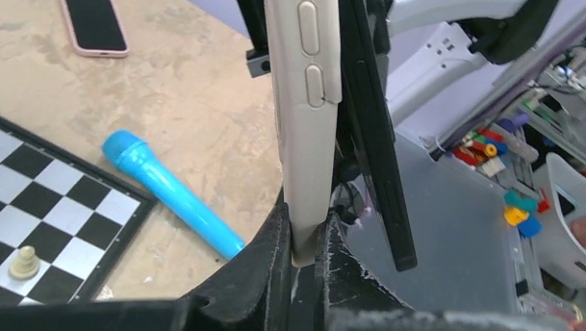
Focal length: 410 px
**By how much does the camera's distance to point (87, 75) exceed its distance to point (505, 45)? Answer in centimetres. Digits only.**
17.2

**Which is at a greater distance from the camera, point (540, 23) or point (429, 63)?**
point (429, 63)

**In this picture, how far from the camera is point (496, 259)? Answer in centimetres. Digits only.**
80.4

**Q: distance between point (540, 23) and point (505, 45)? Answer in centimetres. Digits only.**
4.0

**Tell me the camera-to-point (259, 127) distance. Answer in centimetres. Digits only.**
71.2

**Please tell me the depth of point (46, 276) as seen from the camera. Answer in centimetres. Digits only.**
43.0

